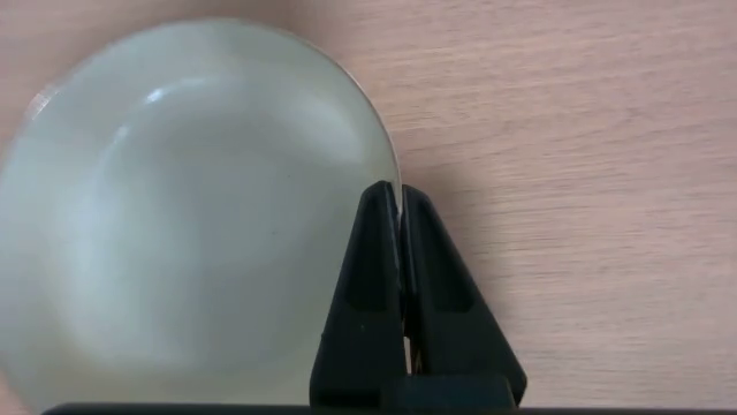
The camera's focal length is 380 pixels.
The z-distance from the camera to the spot at pixel (568,39) is 14.4 cm.
The real-world distance between the spot at pixel (283,83) and the spot at pixel (205,231) is approximately 6.9 cm.
Looking through the camera, the spot at pixel (283,83) is about 14.8 cm away.
The picture puts the spot at pixel (74,173) at a depth of 15.7 cm.
